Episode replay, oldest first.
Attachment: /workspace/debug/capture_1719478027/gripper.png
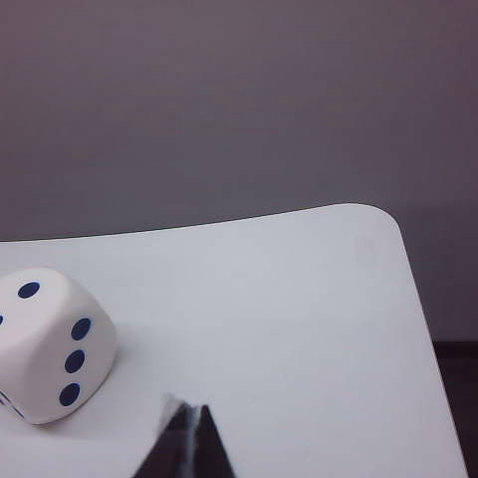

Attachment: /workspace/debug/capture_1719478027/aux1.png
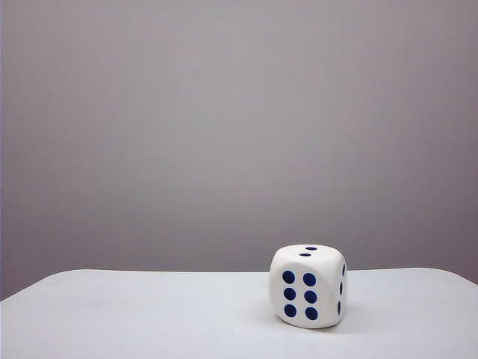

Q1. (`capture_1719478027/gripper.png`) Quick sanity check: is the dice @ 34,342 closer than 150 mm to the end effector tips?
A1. nope

